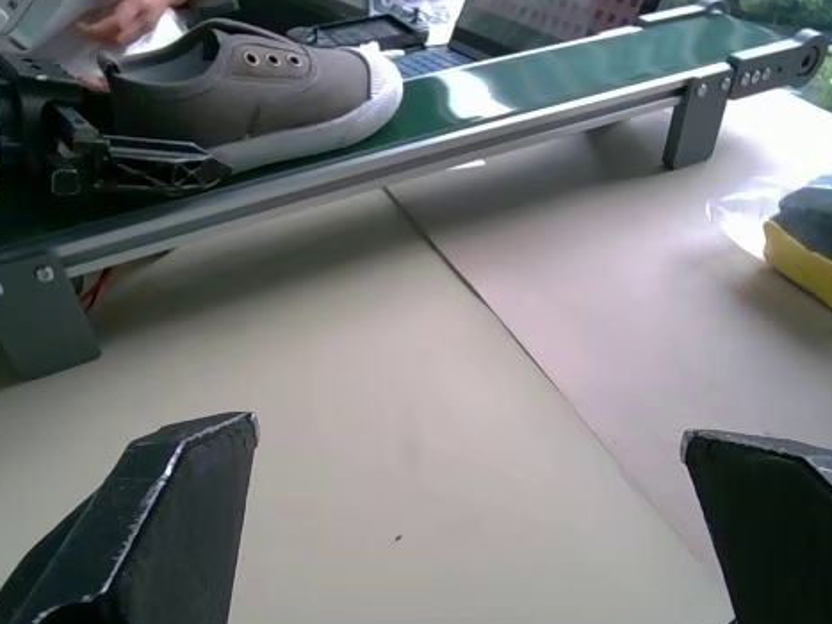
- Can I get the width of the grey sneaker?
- 2.7 inches
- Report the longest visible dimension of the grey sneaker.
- 5.7 inches
